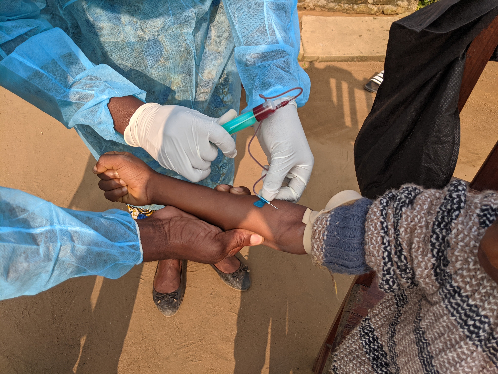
> Looking at this photo, what's the depth of the white latex glove at column 181, row 137 (centimetres)?
58.8 cm
> Order the spot at column 245, row 57 and the flat shoe with bow at column 173, row 297 by distance to the camera: which is closest?
The spot at column 245, row 57
> Give the depth of the spot at column 242, row 281 relative to the camera. I need it in centimetres.
92.2 cm
> Depth of the spot at column 460, row 295 from the viewer (centimetres)?
37.8 cm
> For this image, is the spot at column 338, row 145 less than 200 cm away from the camera?
Yes
> Measure the flat shoe with bow at column 173, row 297 to the white latex glove at column 181, row 137, straight line. I need it in centimetres.
45.6 cm
